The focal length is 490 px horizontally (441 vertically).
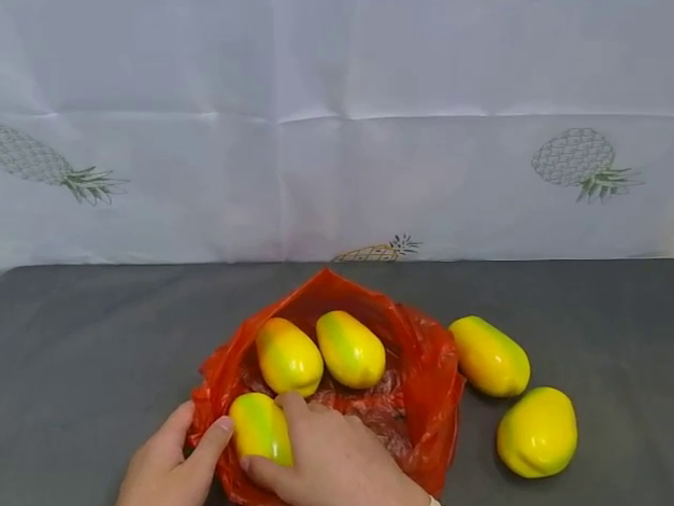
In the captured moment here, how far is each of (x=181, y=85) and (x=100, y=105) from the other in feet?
0.295

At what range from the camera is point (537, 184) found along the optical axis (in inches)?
24.68

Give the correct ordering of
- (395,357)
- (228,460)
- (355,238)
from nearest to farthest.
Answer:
(228,460) → (395,357) → (355,238)

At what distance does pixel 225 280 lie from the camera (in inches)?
27.33

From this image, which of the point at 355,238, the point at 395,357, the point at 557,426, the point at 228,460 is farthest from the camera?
the point at 355,238

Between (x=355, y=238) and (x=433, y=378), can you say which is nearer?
(x=433, y=378)

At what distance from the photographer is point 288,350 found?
0.537 meters

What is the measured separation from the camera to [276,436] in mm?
474

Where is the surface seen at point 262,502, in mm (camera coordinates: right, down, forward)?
(-65, 242, 429)

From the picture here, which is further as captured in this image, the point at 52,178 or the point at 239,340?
the point at 52,178

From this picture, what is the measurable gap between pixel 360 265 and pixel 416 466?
36.0 centimetres

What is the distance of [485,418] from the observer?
55.6 centimetres

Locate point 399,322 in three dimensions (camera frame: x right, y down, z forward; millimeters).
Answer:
(70, 86, 559)

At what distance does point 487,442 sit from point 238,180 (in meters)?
0.423

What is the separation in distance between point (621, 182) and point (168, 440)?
607 mm

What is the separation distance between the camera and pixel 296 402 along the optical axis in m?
0.462

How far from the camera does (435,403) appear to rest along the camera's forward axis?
483mm

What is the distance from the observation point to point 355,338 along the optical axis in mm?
552

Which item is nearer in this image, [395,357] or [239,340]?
[239,340]

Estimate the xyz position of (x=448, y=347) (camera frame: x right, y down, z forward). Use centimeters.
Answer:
(11.6, 10.9, 52.2)

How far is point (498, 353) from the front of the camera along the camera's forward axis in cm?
55.4

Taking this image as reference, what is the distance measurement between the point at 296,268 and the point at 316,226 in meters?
0.096

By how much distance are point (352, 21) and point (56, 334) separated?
524 mm
